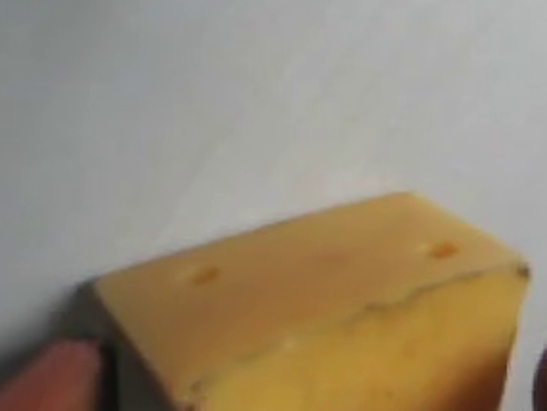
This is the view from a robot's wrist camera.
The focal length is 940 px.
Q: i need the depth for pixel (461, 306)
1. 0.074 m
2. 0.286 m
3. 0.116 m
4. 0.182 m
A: 3. 0.116 m
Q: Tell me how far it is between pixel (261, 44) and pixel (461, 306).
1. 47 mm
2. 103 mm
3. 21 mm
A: 1. 47 mm
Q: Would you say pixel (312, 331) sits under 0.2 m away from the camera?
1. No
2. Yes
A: 2. Yes
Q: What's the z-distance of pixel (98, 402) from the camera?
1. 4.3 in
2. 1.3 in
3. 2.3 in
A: 1. 4.3 in
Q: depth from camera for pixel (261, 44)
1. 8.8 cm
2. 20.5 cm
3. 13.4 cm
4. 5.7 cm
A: 3. 13.4 cm
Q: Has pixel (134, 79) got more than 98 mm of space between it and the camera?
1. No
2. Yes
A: 2. Yes
